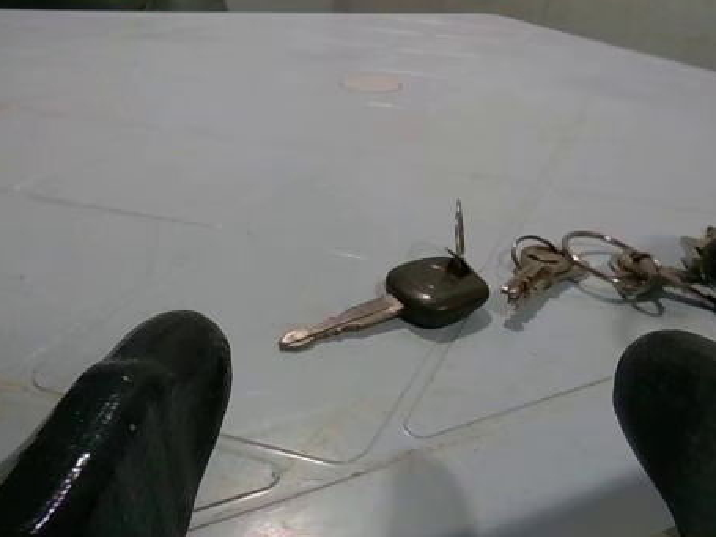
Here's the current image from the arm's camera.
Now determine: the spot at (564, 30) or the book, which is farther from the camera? Not in frame
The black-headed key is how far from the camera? 8.9 inches
